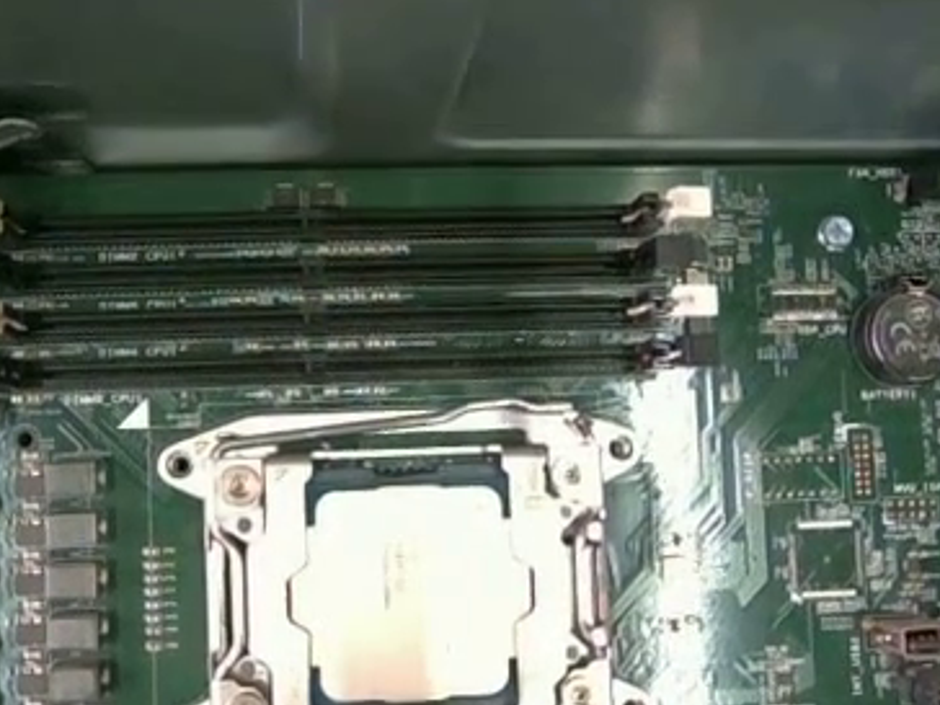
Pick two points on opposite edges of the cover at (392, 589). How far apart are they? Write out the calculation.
Real span ≈ 8.3 cm
Edges: (208, 595), (608, 583)
Span in pixels = sqrt((608 - 208)^2 + (595 - 583)^2) = 400 px
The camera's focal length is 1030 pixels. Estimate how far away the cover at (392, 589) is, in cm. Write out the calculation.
Depth = focal length * real span / span in pixels = 1030 * 8.3 / 400 = 21.4 cm
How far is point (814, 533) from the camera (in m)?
0.22
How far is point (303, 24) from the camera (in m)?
0.16
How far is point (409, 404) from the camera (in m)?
0.22
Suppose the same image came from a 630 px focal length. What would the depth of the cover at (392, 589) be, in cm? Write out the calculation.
Depth = focal length * real span / span in pixels = 630 * 8.3 / 400 = 13.1 cm
